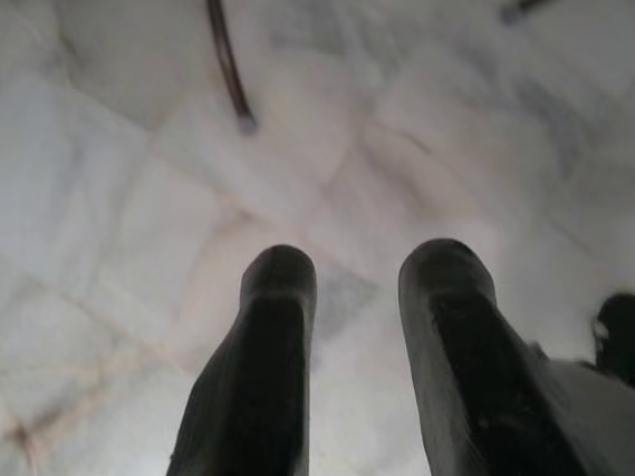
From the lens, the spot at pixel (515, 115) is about 60.2cm away.
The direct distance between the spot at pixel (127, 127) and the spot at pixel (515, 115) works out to 55.6cm.
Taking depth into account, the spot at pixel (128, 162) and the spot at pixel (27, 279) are 23.6cm apart.
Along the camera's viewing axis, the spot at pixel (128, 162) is 67.3cm out.
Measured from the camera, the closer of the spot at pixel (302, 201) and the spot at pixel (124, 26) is the spot at pixel (302, 201).
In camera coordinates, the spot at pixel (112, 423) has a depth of 64.7cm.
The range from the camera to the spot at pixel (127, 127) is 68.1cm.
